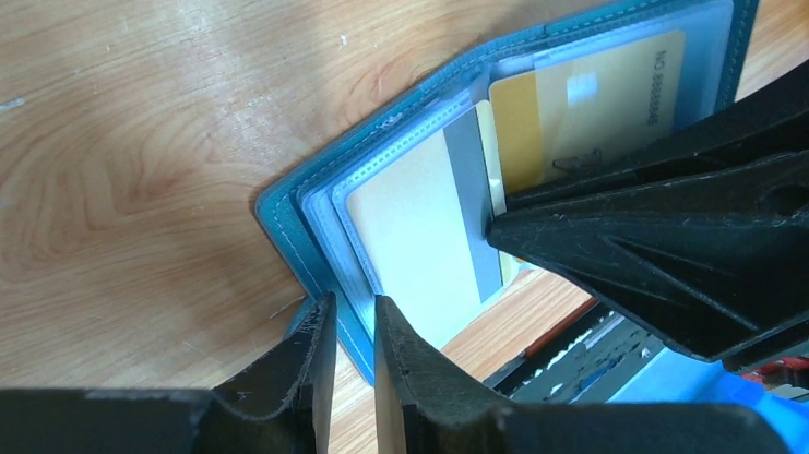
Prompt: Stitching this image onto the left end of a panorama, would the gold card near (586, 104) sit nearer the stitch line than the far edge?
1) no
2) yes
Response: 2

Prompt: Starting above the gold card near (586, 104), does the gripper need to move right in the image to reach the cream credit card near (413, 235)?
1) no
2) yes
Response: 1

